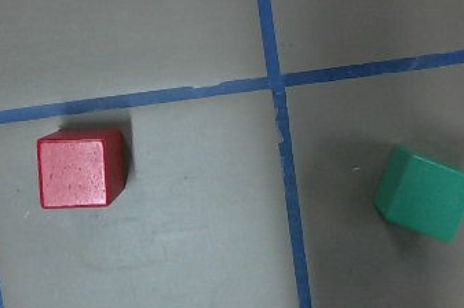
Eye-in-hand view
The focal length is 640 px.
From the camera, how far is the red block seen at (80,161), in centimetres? 43.6 cm.
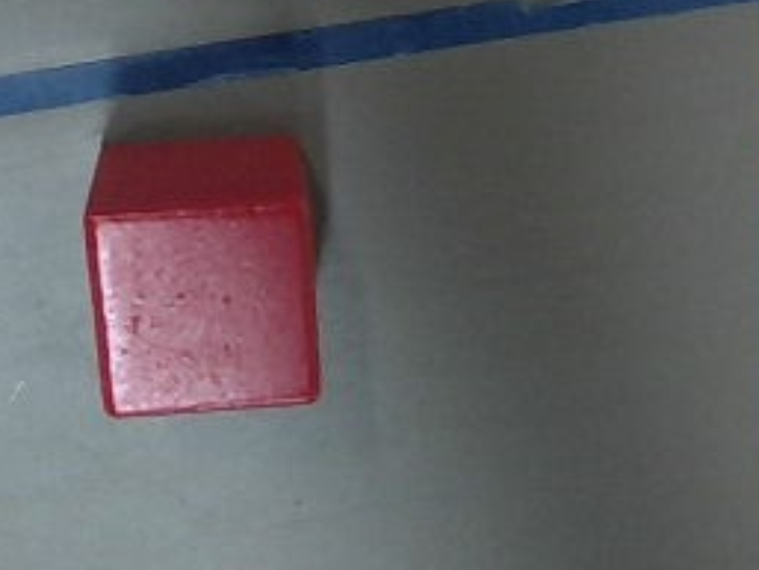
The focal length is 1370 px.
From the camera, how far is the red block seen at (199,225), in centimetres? 28.7 cm.
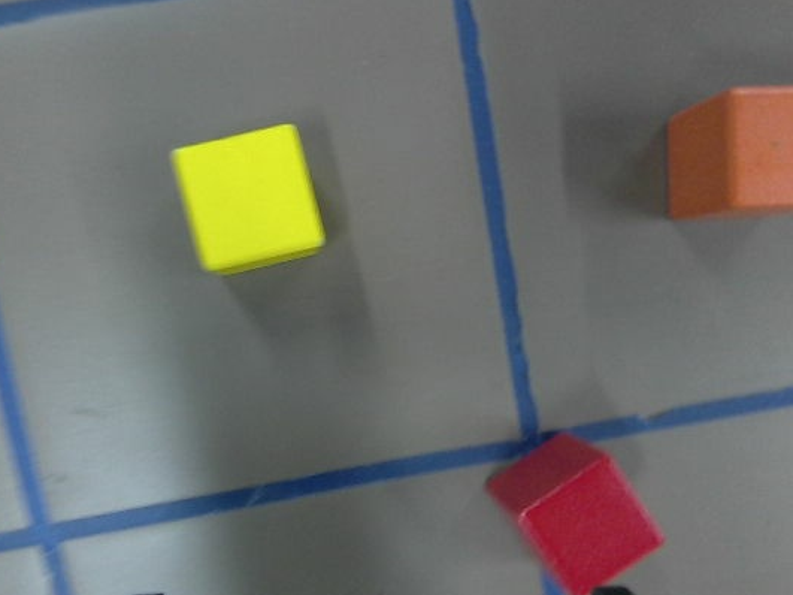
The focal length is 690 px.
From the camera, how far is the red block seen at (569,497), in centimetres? 29.3 cm.
